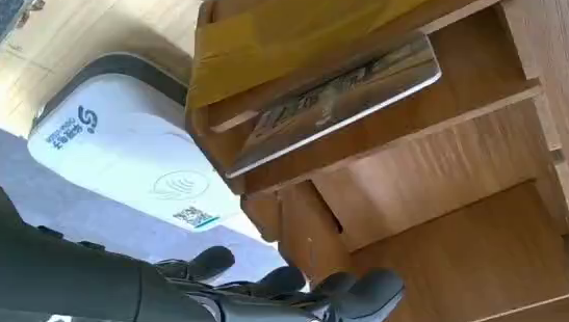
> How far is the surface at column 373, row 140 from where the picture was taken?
Roughly 13.9 centimetres.
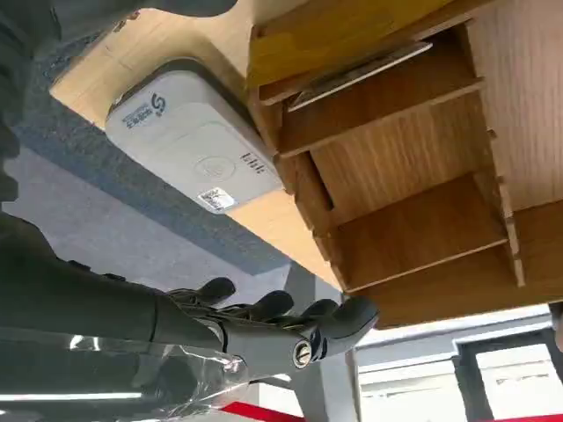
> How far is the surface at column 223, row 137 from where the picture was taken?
Roughly 25.6 centimetres.
